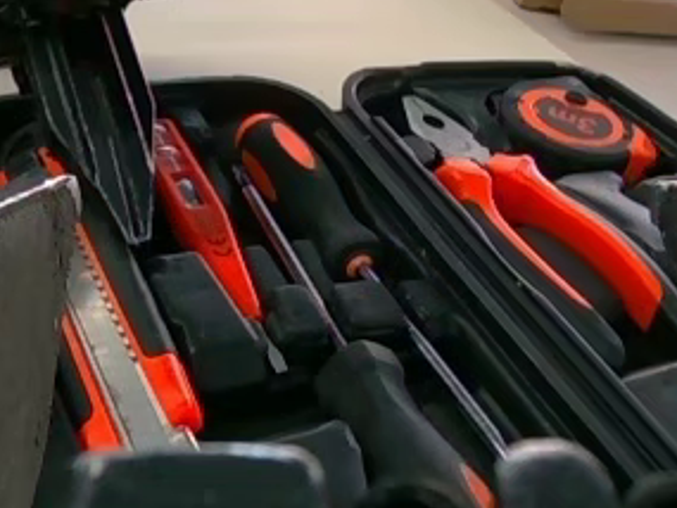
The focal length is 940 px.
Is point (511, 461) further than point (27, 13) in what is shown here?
No

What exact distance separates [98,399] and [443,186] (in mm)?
135

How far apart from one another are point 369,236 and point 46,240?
0.198m

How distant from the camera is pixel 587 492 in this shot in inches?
2.06

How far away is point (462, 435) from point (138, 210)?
0.112m

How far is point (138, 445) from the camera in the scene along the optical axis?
222 mm

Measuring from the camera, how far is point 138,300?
253 millimetres

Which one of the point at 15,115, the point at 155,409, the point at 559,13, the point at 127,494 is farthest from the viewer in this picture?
the point at 559,13

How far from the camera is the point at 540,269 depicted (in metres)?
0.290

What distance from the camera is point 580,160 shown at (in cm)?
36.0

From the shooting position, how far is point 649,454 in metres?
0.235

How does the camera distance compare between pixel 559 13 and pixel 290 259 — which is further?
pixel 559 13

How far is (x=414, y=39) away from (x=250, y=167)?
19.0 centimetres

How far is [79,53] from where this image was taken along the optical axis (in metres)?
0.277

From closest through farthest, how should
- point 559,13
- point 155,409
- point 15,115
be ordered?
point 155,409 < point 15,115 < point 559,13

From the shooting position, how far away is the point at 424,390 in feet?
0.860

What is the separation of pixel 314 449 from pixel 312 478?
18.4cm

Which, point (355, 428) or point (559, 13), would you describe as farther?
point (559, 13)

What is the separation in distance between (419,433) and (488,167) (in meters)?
0.127

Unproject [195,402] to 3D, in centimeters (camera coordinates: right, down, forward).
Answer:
(-3.6, 3.7, 23.6)

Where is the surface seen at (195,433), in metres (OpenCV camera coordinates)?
(-0.036, 0.044, 0.236)

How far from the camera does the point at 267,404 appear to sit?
24.9 centimetres

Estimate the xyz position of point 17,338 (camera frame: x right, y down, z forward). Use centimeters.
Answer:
(-2.8, 0.7, 8.1)
